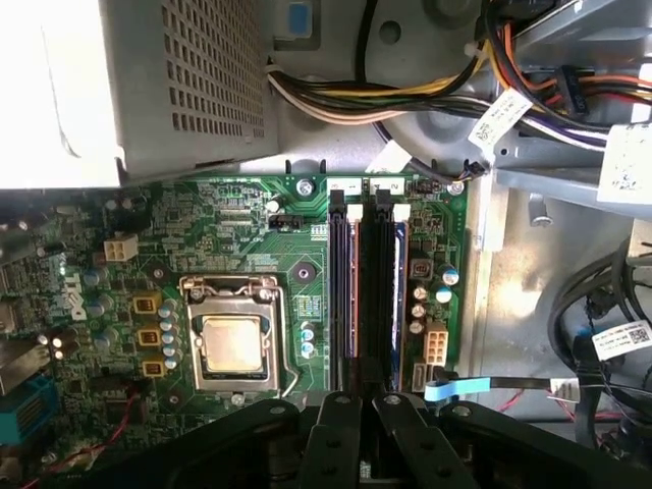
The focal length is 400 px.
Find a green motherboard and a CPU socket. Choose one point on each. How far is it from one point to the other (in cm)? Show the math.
Green motherboard: at (114, 262), depth ~ 20.7 cm
CPU socket: at (236, 313), depth ~ 20.7 cm
Gap across the image ~ 6.9 cm
Depth gap = 20.7 - 20.7 = 0.0 cm
Straight-line distance = sqrt(gap across the image**2 + depth gap**2) = sqrt(6.9**2 + 0.0**2) = 6.9 cm
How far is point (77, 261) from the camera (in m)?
0.206
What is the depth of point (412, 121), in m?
0.196
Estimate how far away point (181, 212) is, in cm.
19.9
